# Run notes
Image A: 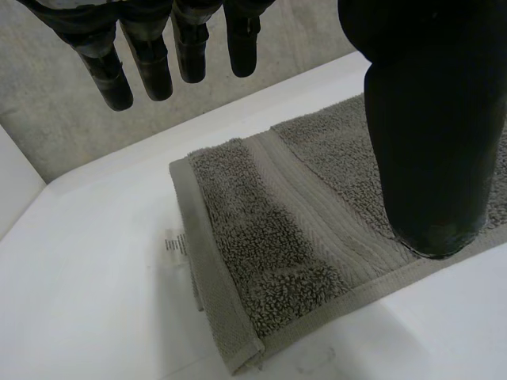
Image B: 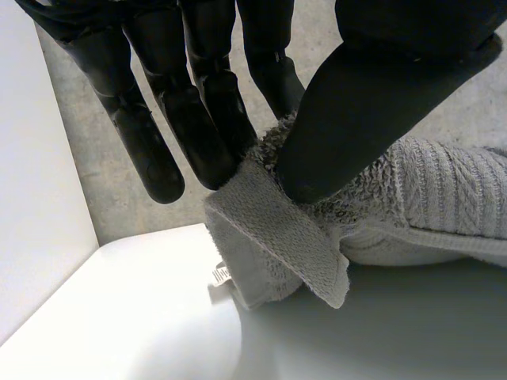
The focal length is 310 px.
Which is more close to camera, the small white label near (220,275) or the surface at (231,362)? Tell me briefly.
The surface at (231,362), by the look of it.

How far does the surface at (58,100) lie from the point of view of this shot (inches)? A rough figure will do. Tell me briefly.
Depth: 22 inches.

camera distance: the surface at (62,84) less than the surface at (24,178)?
no

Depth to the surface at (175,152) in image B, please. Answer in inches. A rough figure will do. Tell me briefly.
Maybe 24 inches.

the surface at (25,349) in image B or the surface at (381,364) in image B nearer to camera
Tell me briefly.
Looks like the surface at (381,364) in image B.

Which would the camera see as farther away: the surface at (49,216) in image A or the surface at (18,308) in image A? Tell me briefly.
The surface at (49,216) in image A is more distant.

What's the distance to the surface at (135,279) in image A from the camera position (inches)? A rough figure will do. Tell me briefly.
About 9 inches from the camera.

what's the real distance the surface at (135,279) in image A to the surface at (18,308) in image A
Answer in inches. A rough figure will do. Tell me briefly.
4 inches

